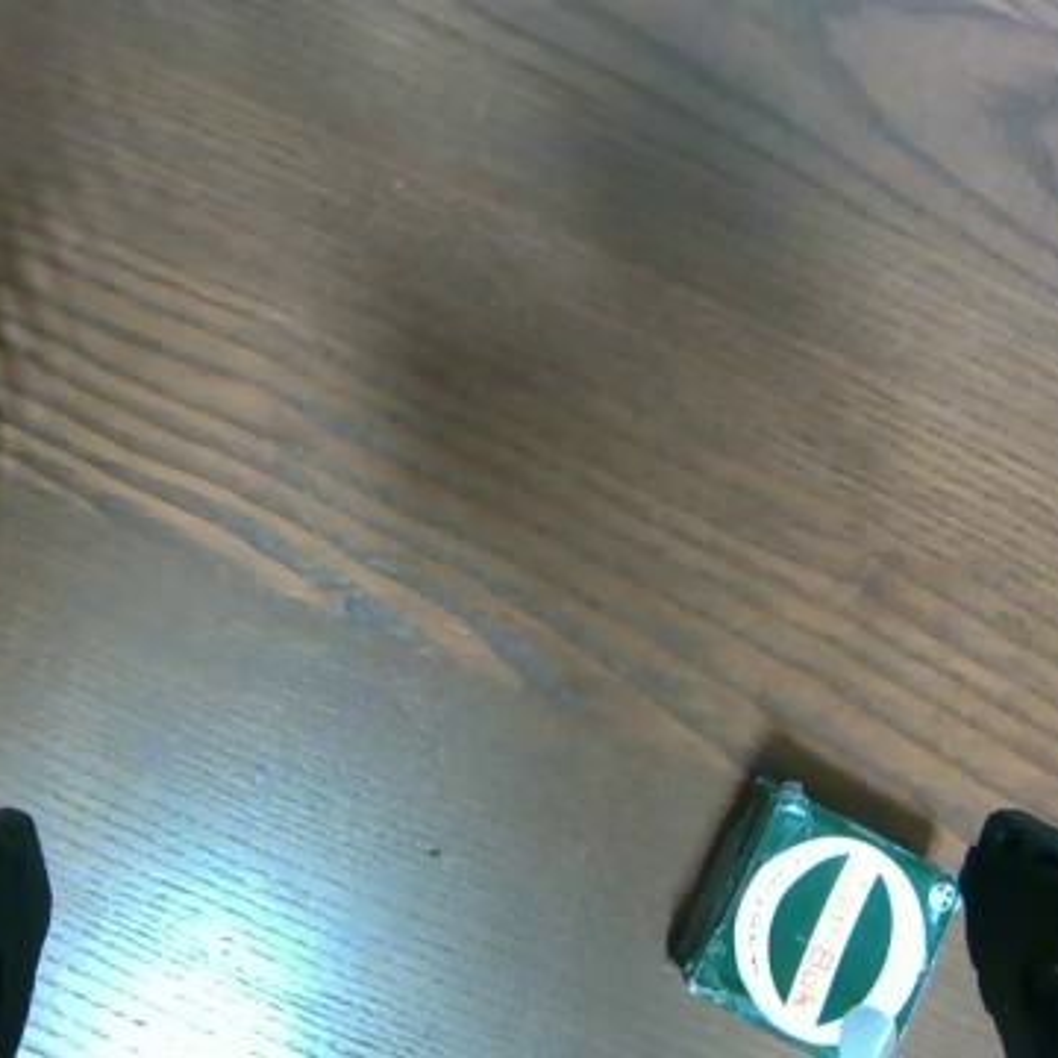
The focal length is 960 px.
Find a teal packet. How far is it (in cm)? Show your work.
Position in the image: (806, 938)
Opposite edges: (709, 870), (925, 983)
Apparent size = √((925 - 709)² + (983 - 870)²) = 244 px
True size ≈ 6.6 cm
Distance from the camera = focal length × true size / apparent size = 960 × 6.6 / 244 = 26.0 cm
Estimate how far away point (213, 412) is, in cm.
29.7
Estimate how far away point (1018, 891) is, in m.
0.084
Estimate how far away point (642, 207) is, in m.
0.320
